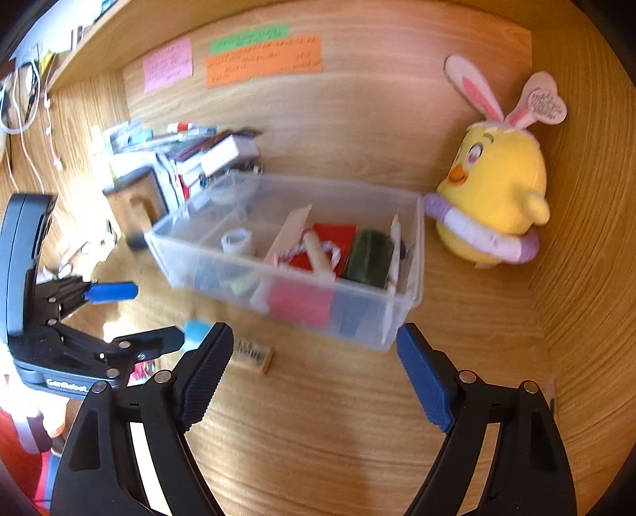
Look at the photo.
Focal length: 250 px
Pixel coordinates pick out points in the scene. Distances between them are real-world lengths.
The distance from the spot at <201, 263> to the spot at <253, 309> is 6.7 cm.
The distance from the spot at <330, 126> to the spot at <369, 445> is 39.6 cm.
The distance from the spot at <196, 222> to the spot at <314, 459> is 27.9 cm.
In camera coordinates, the spot at <200, 244> has a depth of 29.2 cm.
The picture puts the spot at <196, 222> at a depth of 27.7 cm.
Of the spot at <330, 126> and the spot at <314, 459>, the one farther from the camera is the spot at <330, 126>.
The spot at <369, 445> has a depth from the camera of 13.8 cm.
